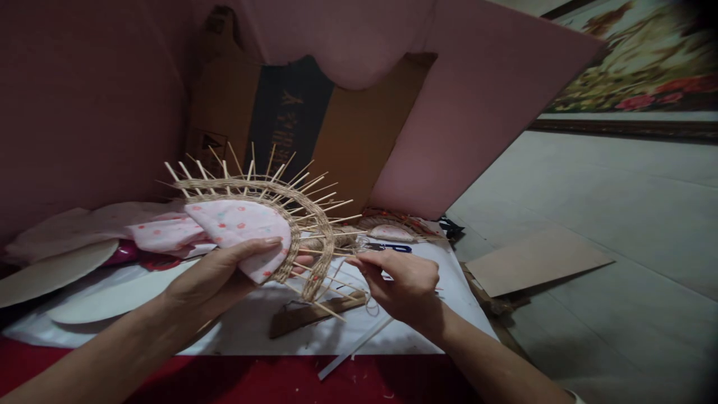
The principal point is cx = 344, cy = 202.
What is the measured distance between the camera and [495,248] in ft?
4.054

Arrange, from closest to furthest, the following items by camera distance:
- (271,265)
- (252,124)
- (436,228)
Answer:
(271,265) → (252,124) → (436,228)

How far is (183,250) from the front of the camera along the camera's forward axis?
0.287 metres

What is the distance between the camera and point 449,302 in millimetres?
332

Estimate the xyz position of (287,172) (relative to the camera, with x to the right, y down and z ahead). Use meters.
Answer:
(-0.130, -0.091, 0.399)

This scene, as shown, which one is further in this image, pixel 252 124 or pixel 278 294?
pixel 252 124

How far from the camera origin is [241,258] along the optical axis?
17.5cm

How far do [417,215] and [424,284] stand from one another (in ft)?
1.620

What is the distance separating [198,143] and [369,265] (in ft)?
1.543

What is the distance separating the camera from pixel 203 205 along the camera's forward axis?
208 millimetres

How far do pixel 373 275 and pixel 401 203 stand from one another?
17.61 inches

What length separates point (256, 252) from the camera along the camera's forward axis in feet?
0.608

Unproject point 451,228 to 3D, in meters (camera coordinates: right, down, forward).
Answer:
(0.932, 0.300, 1.529)

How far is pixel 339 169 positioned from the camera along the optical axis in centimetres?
41.1

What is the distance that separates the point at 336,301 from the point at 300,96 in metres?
0.499

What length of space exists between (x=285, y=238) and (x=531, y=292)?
59.67 inches

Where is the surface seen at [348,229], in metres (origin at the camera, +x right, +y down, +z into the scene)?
(0.008, 0.081, 0.402)

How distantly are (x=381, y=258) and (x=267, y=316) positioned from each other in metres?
0.206

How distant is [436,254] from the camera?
45.4 centimetres

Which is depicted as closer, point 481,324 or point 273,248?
point 273,248

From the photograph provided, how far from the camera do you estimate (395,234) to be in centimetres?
47.2

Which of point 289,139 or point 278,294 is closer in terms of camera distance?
point 278,294

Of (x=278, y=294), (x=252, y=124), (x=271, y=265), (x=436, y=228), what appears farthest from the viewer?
(x=436, y=228)
